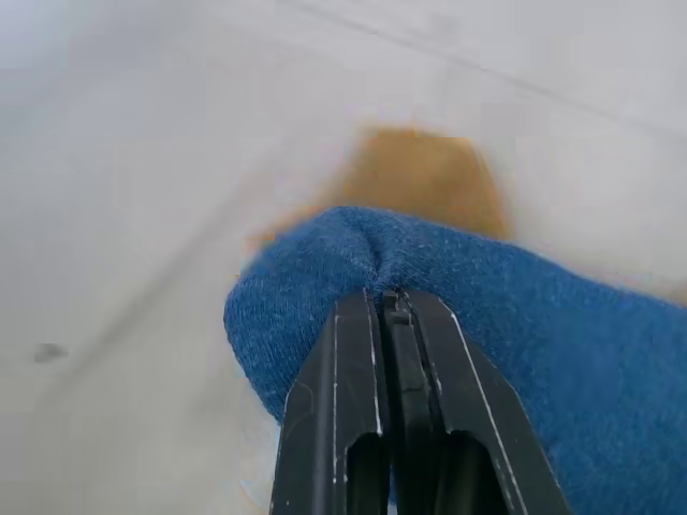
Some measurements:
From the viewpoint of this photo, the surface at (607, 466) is 9.3 cm away.
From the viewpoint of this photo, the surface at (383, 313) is 8.2 cm away.
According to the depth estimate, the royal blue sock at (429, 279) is 10.4 cm from the camera.
